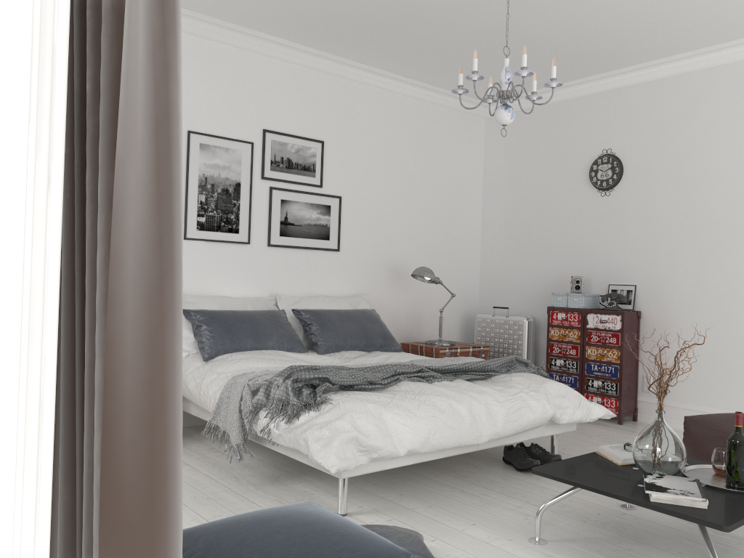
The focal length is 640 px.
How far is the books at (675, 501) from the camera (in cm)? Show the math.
Opposite edges: (649, 496), (708, 504)
Actual size ≈ 23.1 cm
Apparent size = √((708 − 649)² + (504 − 496)²) = 60 px
Distance = focal length × actual size ÷ apparent size = 640 × 23.1 ÷ 60 = 246.4 cm
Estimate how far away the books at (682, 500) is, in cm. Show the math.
Opposite edges: (649, 497), (708, 504)
Actual size ≈ 23.0 cm
Apparent size = √((708 − 649)² + (504 − 497)²) = 59 px
Distance = focal length × actual size ÷ apparent size = 640 × 23.0 ÷ 59 = 249.5 cm
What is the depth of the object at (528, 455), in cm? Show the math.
Opposite edges: (507, 464), (556, 454)
Actual size ≈ 31.1 cm
Apparent size = √((556 − 507)² + (464 − 454)²) = 50 px
Distance = focal length × actual size ÷ apparent size = 640 × 31.1 ÷ 50 = 398.1 cm
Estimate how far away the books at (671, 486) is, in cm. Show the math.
Opposite edges: (643, 482), (702, 491)
Actual size ≈ 23.3 cm
Apparent size = √((702 − 643)² + (491 − 482)²) = 60 px
Distance = focal length × actual size ÷ apparent size = 640 × 23.3 ÷ 60 = 248.5 cm
